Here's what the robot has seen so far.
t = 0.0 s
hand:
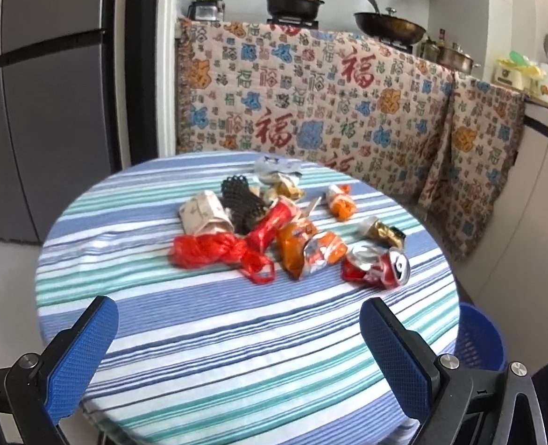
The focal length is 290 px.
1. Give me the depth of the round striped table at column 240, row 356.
That's 0.246m.
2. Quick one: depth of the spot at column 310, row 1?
Looks like 0.832m.
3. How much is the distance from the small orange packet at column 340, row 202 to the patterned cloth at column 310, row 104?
Somewhere around 0.473m.
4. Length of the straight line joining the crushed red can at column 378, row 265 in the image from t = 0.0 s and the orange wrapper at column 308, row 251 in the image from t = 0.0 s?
Just about 0.093m.
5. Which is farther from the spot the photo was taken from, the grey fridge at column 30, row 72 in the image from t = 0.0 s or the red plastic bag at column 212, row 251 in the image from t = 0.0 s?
The grey fridge is further away.
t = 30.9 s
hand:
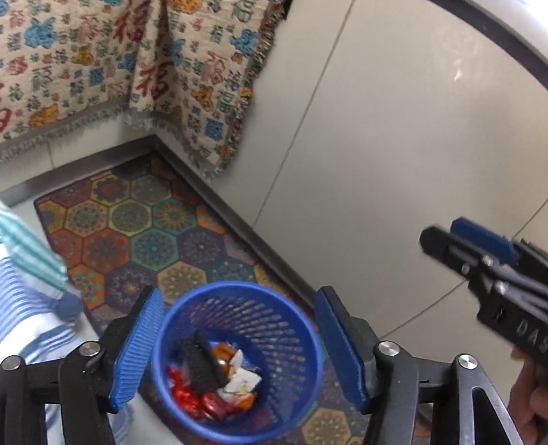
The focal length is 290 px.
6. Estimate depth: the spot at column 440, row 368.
The spot at column 440, row 368 sits about 0.071m away.
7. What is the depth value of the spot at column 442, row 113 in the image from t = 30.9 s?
0.352m, roughly.
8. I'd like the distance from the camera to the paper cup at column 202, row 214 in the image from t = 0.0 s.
I'd say 0.394m.
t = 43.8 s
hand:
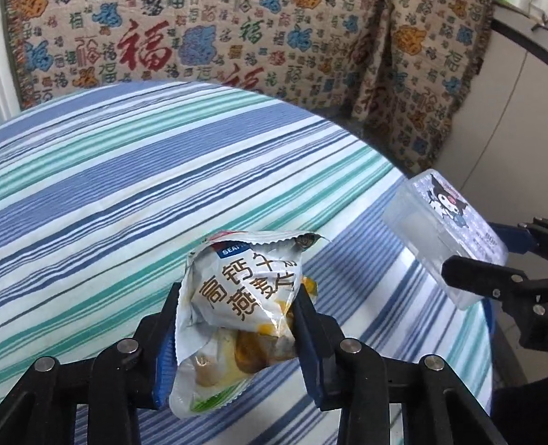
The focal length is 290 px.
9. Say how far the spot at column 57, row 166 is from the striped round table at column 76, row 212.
That's roughly 0.077m.
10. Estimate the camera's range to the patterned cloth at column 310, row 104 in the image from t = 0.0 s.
About 0.817m.
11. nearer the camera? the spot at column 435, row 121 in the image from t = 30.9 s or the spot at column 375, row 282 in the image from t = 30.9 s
The spot at column 435, row 121 in the image from t = 30.9 s is nearer.
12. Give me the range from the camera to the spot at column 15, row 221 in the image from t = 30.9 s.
It's 0.181m away.
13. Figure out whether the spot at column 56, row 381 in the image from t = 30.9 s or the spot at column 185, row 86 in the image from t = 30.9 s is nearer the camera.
That would be the spot at column 56, row 381 in the image from t = 30.9 s.
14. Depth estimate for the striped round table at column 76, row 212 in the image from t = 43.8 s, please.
Approximately 0.191m.
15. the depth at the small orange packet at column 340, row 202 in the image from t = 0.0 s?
Approximately 0.469m.
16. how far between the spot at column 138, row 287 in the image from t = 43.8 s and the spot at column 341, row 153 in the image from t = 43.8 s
Straight line: 0.258m.
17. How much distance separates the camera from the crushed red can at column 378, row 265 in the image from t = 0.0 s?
The camera is 0.339m from the crushed red can at column 378, row 265 in the image from t = 0.0 s.
